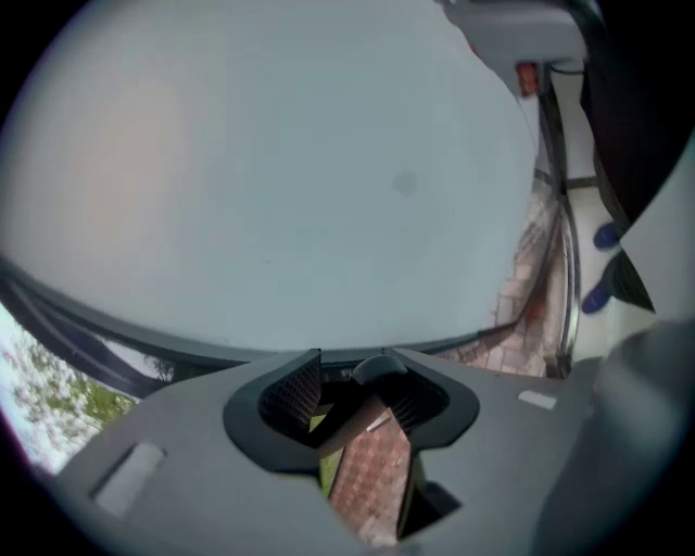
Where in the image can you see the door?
[270, 163]

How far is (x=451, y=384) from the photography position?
4.9cm
